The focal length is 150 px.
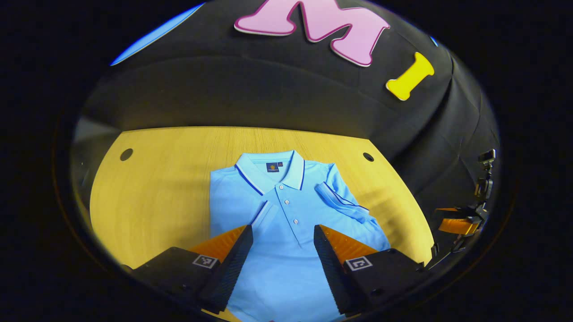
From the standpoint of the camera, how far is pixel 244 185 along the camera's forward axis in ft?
0.95

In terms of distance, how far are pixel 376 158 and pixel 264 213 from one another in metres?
0.54

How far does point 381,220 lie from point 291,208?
0.26 metres

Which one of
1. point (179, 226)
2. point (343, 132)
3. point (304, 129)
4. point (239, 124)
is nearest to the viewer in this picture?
point (179, 226)

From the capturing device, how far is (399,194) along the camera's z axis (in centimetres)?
41.1

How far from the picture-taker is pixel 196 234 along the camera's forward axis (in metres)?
0.18

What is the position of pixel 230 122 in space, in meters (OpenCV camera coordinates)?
(-0.177, -0.140, 0.390)

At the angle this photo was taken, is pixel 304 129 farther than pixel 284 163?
Yes

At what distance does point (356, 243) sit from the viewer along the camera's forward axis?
0.09 m

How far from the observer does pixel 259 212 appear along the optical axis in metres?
0.24

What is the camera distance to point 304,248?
0.705 feet

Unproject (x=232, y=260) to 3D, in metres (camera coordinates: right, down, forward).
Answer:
(-0.040, 0.076, 0.072)

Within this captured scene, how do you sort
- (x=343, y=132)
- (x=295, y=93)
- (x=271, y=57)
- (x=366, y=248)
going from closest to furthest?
(x=366, y=248) < (x=271, y=57) < (x=295, y=93) < (x=343, y=132)

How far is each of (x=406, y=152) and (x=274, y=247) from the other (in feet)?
2.77

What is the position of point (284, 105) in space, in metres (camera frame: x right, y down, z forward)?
(-0.015, -0.183, 0.366)

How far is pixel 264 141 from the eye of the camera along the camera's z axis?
417 mm

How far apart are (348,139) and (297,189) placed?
1.341ft

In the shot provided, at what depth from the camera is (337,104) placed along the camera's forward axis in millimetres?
397

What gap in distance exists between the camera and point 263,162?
1.156ft

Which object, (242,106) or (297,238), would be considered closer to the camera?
(297,238)

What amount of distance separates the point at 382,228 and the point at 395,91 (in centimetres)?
51.6

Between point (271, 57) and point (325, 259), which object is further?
point (271, 57)

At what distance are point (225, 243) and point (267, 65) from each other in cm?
34.4
